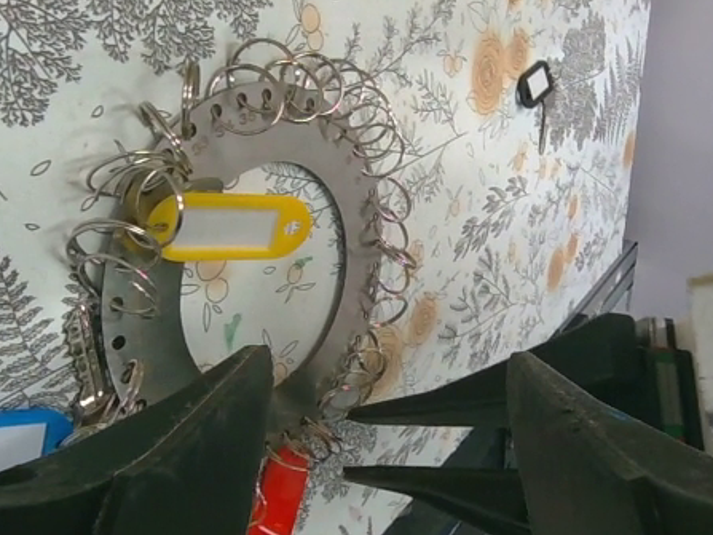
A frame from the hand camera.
Prompt: Which way, right or left, should the yellow tag at pixel (x=225, y=227) be pushed, as seen from the camera, to bring it to the middle of the picture?
Response: right

Prompt: Quick one, camera's view: which side of the yellow tag at pixel (x=225, y=227) is closer to the gripper, right or left?
Response: right

